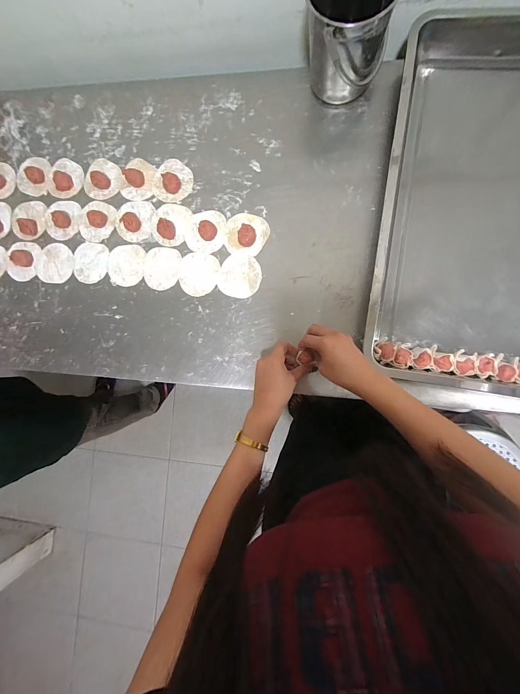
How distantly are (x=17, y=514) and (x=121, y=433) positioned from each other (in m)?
0.691

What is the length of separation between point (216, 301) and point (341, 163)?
33.6 centimetres

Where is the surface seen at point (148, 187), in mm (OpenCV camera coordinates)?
(-220, -313, 551)

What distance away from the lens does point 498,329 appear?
0.462 meters

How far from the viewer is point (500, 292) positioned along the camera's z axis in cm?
47.0

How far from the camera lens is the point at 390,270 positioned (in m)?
0.481

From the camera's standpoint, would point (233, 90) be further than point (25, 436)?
No

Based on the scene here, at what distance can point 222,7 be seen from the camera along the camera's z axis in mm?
480

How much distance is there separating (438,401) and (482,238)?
0.928ft

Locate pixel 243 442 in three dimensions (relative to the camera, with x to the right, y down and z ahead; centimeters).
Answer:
(-2.3, 13.6, 40.0)

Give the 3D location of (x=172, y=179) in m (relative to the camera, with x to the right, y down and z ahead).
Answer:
(-0.171, -0.325, 0.544)

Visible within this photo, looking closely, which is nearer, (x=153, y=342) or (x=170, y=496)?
(x=153, y=342)

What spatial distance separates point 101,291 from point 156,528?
1.281 meters

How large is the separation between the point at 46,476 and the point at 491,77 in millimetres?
2086

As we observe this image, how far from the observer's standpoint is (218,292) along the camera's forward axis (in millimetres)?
521

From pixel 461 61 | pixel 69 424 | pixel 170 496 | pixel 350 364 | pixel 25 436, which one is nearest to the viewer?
pixel 350 364

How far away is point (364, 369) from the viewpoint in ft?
1.252

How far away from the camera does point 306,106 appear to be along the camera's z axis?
52.1cm

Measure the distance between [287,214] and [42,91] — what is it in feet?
1.947

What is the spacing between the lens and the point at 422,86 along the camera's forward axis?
0.489 metres

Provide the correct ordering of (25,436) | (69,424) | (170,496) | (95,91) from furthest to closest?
(170,496) → (69,424) → (25,436) → (95,91)

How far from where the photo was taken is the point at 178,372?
0.528 meters

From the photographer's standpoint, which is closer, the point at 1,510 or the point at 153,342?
the point at 153,342
